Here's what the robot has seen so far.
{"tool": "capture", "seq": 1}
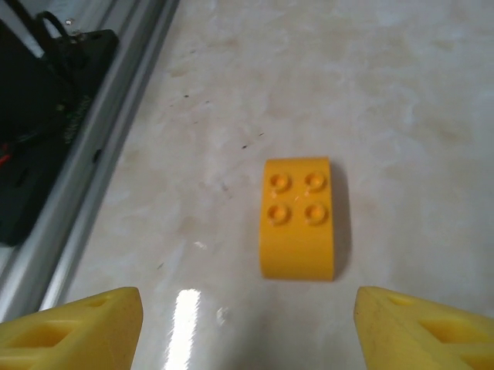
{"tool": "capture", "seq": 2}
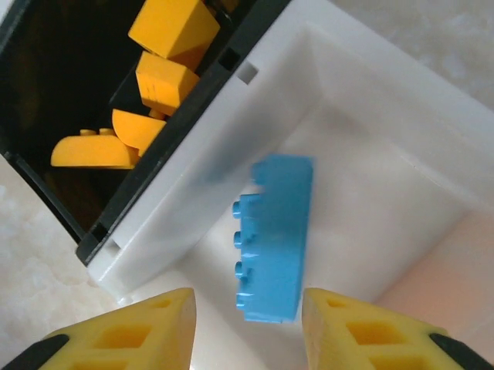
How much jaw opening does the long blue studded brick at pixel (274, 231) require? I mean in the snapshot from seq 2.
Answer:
37 mm
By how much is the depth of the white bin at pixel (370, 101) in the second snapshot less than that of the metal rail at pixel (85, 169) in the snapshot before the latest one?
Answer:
85 mm
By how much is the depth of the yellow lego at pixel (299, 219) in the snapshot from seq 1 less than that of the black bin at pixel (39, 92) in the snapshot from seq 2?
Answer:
50 mm
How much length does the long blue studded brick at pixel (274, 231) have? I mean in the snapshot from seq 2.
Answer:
84 mm
